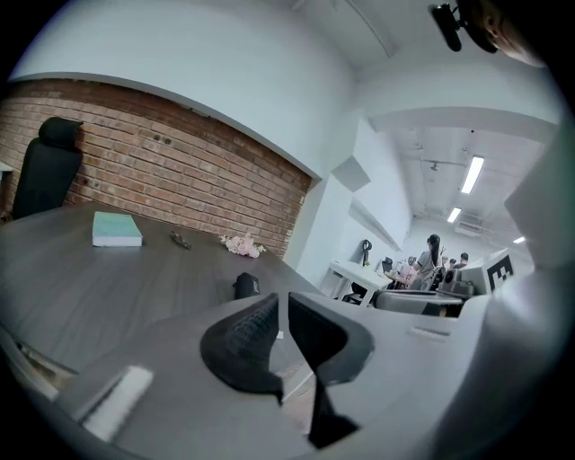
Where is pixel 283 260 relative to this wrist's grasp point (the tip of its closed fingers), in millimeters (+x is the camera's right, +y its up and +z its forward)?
(-17, -234, 1083)

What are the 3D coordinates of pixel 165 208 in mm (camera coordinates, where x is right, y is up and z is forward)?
(-676, 109, 625)

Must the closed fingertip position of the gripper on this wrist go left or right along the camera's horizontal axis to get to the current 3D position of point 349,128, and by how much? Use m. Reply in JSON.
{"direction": "right", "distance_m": 0.537}

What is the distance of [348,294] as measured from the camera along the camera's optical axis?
6.789ft

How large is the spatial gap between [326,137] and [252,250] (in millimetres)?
1050

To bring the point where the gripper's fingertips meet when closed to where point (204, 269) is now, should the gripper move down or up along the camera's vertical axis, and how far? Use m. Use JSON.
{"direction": "down", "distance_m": 0.087}

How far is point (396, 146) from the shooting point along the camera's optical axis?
2.067 meters

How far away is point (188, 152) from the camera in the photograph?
0.621 meters

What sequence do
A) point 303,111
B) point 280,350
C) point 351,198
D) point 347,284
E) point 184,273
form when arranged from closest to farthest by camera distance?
point 280,350, point 184,273, point 303,111, point 351,198, point 347,284

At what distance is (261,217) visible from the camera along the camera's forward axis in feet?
3.255

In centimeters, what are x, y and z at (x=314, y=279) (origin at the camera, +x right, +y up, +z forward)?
(27.9, -49.1, 122.0)

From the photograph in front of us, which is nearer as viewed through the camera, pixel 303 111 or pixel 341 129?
pixel 303 111

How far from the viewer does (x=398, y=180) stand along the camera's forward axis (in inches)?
91.62

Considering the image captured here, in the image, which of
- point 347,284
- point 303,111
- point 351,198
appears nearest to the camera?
point 303,111

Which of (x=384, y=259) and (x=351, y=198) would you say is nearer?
(x=351, y=198)

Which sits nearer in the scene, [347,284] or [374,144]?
[374,144]

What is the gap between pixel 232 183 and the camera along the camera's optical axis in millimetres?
814

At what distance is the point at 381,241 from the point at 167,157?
371.5 centimetres

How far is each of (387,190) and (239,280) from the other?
8.757 ft

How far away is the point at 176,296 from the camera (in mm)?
246

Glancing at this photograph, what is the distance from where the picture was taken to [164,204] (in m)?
0.617

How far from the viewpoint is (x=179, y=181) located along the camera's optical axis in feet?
2.089

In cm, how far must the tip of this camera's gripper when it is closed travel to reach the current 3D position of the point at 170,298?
30.5

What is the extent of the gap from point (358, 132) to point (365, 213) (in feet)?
3.969

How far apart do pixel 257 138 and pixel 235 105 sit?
23.6 centimetres

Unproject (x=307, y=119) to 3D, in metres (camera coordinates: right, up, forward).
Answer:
(0.173, 0.807, 0.847)

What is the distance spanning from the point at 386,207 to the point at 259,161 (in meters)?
2.383
